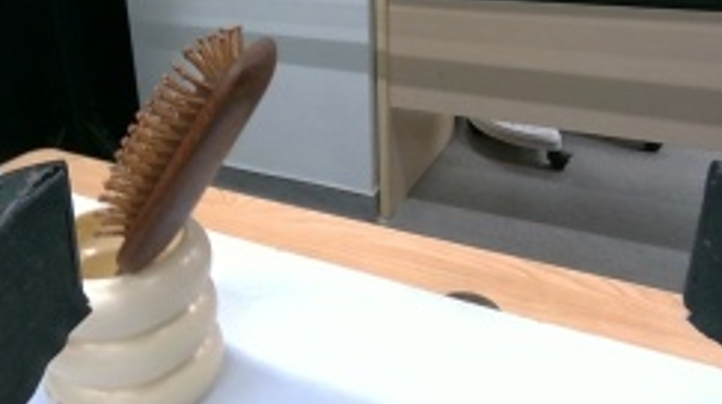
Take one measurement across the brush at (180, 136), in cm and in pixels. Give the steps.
True span ~ 10.9 cm
Endpoints: (123, 233), (242, 34)
Span in pixels = sqrt((242 - 123)**2 + (233 - 34)**2) = 232 px
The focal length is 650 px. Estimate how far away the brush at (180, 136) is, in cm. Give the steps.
Depth = focal length * true span / span in pixels = 650 * 10.9 / 232 = 30.5 cm
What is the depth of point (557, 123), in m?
1.445
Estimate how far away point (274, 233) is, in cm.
56.9
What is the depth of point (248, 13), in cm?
165.0
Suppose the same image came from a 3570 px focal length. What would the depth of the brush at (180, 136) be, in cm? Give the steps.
Depth = focal length * true span / span in pixels = 3570 * 10.9 / 232 = 167.7 cm
